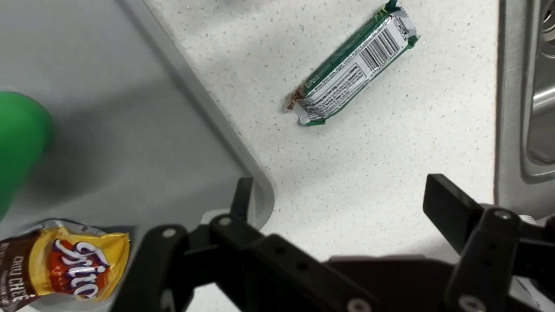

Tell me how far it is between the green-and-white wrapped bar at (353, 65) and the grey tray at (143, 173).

22.8 cm

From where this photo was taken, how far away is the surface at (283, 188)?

36.4 cm

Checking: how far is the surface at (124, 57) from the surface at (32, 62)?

6.9 cm

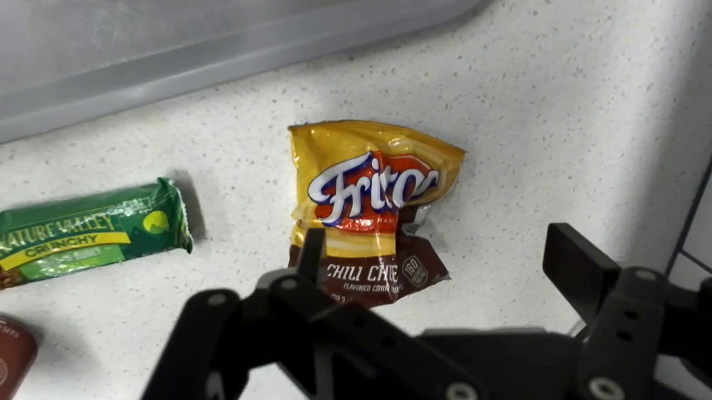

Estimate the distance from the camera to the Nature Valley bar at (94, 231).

23.1 cm

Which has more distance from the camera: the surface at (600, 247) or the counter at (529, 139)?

The surface at (600, 247)

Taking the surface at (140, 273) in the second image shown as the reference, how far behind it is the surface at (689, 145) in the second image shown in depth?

4.5 cm

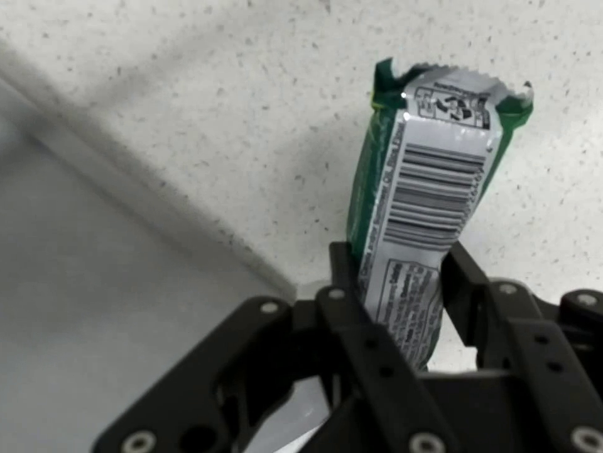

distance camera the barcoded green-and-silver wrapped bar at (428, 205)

13.2 cm

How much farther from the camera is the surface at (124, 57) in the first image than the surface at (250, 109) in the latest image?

7.3 cm

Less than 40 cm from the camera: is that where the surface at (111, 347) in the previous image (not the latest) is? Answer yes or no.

Yes

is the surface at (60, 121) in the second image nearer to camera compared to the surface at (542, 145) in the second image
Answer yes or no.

Yes

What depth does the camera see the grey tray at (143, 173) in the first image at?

31.8 cm

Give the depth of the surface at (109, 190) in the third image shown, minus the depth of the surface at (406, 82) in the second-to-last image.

-4.8 cm

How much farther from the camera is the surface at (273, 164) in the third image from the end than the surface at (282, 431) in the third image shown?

6.4 cm

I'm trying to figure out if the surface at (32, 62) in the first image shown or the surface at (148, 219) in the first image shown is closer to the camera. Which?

The surface at (32, 62) in the first image shown

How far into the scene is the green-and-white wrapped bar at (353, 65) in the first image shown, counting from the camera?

28.1 cm

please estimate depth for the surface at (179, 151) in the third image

19.8 cm

